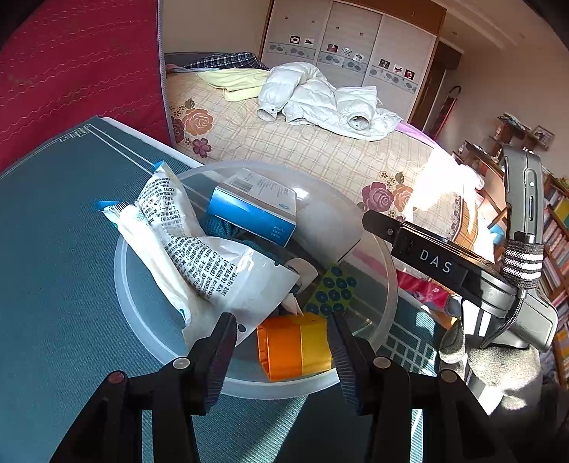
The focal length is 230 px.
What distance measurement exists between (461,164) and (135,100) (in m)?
3.146

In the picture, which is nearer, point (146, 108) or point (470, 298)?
point (470, 298)

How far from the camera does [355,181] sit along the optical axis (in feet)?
2.877

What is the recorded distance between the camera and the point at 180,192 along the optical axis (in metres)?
0.138

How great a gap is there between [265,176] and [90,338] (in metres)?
0.232

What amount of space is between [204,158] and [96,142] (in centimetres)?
57.4

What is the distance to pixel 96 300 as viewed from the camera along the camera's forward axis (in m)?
0.138

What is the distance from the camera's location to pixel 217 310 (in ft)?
0.390

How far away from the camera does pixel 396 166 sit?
0.895m

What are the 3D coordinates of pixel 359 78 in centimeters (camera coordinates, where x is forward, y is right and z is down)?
(276.2, 106.0, -224.0)

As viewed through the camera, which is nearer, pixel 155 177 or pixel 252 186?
pixel 155 177

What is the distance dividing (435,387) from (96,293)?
0.739ft

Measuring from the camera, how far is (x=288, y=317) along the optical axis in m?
0.138

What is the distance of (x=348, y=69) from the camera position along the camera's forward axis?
2712 mm

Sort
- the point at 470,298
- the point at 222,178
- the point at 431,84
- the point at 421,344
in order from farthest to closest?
the point at 431,84 > the point at 222,178 > the point at 421,344 > the point at 470,298

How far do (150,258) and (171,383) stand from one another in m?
0.077

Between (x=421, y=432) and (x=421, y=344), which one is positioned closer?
(x=421, y=432)

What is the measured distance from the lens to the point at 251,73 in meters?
0.907

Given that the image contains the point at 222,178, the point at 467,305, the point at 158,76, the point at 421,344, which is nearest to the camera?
the point at 467,305

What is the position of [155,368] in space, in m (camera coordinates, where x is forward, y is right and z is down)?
(0.119, -0.086, 0.088)

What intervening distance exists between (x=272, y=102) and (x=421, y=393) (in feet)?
3.246

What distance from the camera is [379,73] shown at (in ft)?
8.561

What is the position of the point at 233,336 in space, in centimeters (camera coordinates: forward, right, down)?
(9.9, -2.4, 4.8)
